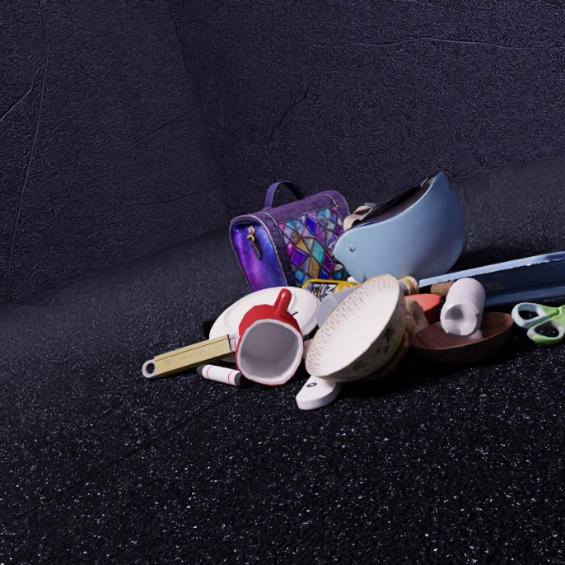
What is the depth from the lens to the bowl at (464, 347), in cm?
85.6
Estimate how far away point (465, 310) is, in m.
0.842
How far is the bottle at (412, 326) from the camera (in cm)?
94.5
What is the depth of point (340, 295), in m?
1.086
